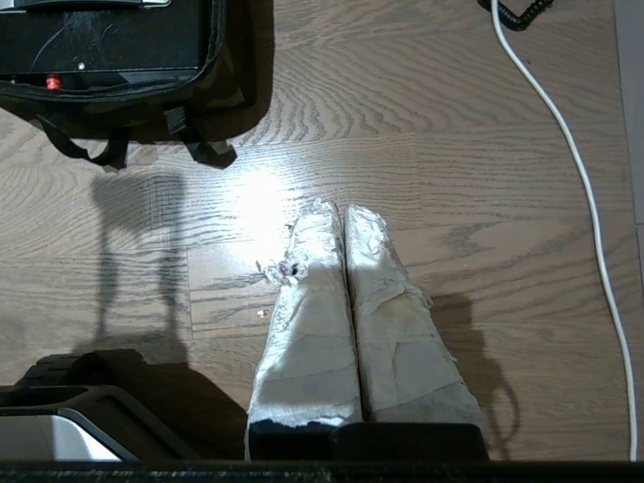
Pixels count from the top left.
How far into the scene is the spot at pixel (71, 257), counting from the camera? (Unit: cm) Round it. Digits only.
60
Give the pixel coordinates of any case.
(80, 41)
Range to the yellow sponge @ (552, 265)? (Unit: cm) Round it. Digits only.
Not visible
